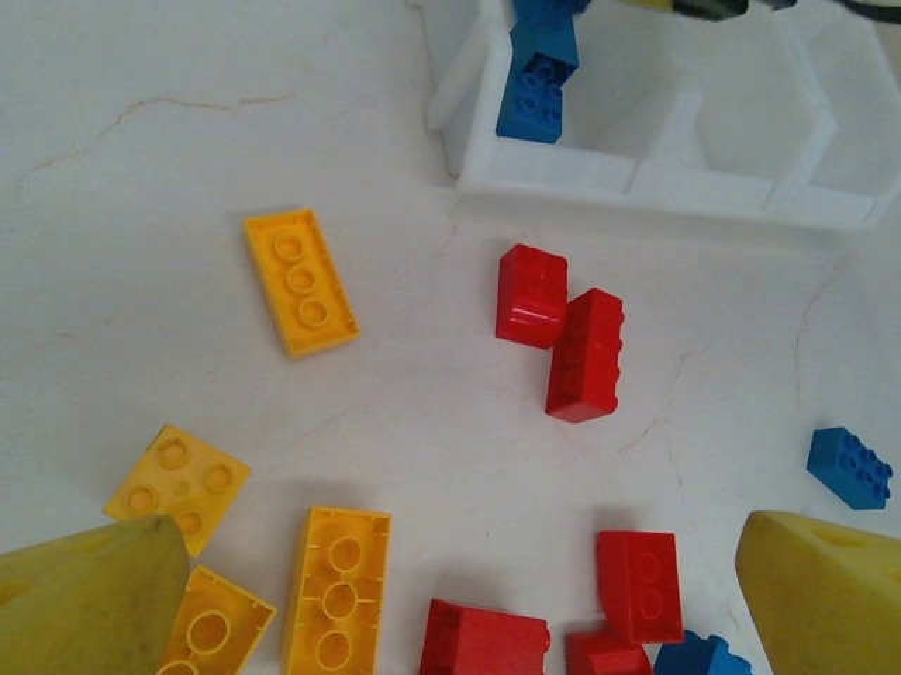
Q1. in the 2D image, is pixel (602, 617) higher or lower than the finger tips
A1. In the 2D image, pixel (602, 617) appears lower than the finger tips.

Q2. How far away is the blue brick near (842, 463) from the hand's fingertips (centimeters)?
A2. About 35.2 centimeters straight-line.

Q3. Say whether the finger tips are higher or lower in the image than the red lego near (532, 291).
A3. The finger tips are lower in the image.

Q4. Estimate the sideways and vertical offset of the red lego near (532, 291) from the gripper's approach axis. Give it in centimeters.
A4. The alignment correction needed for the red lego near (532, 291) in gripper coordinates is 3.8 centimeters to the right and 2.9 centimeters down.

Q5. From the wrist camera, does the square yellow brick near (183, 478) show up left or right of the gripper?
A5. The square yellow brick near (183, 478)? left.

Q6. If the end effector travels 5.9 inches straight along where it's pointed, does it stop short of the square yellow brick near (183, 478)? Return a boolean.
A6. False

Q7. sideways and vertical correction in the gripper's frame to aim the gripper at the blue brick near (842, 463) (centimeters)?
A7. Aligning the claw with the blue brick near (842, 463) in the gripper's own frame takes 24.3 centimeters to the right and 14.9 centimeters down.

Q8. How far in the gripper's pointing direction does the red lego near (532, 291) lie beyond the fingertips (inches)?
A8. Approx. 7.7 inches.

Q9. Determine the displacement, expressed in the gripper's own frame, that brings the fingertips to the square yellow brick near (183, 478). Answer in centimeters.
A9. The gripper should go 8.8 centimeters to the left, 4.5 centimeters down and 6.9 centimeters forward.

